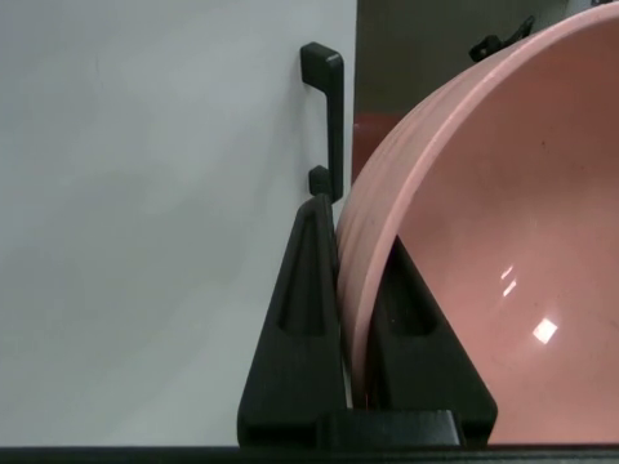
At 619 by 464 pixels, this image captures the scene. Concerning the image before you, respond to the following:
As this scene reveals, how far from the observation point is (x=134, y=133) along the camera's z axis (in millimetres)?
178

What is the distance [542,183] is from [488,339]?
57mm

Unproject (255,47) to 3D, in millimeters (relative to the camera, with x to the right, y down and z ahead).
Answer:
(-25, -86, 199)

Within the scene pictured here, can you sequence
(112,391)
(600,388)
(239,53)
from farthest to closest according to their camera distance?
(112,391)
(239,53)
(600,388)

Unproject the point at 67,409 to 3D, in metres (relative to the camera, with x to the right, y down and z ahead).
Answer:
(-0.130, 0.095, 0.227)

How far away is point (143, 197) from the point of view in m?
0.20

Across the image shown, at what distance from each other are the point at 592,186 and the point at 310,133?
0.16 m

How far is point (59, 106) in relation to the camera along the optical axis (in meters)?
0.15

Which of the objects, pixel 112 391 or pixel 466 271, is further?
pixel 112 391

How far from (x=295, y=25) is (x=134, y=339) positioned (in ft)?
0.62

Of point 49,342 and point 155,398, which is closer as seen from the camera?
point 49,342

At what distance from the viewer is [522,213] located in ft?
0.47

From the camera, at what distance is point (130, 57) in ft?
0.53

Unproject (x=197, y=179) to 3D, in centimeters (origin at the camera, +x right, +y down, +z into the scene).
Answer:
(-5.5, -2.6, 21.4)

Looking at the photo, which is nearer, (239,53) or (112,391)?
(239,53)

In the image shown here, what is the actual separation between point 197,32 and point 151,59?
0.075 ft

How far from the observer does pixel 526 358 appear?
14.7 cm

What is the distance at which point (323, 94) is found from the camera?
0.819 feet

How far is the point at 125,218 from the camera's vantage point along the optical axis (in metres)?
0.20

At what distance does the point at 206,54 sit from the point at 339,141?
0.317ft

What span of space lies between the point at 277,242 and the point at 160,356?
0.10 m

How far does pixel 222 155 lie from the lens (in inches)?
8.57

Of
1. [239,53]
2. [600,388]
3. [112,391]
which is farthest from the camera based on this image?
[112,391]
